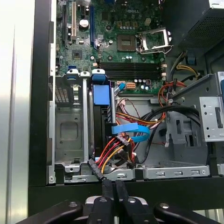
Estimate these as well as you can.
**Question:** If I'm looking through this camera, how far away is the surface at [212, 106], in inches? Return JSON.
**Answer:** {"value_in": 10.2}

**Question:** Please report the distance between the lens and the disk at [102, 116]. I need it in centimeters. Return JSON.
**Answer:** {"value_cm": 23.9}

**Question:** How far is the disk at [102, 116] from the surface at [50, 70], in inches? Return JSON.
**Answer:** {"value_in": 3.4}

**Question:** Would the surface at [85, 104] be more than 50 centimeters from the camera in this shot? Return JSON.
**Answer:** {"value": false}

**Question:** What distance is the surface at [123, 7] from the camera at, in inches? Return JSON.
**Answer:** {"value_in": 17.2}

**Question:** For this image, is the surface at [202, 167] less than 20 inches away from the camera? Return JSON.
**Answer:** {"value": true}

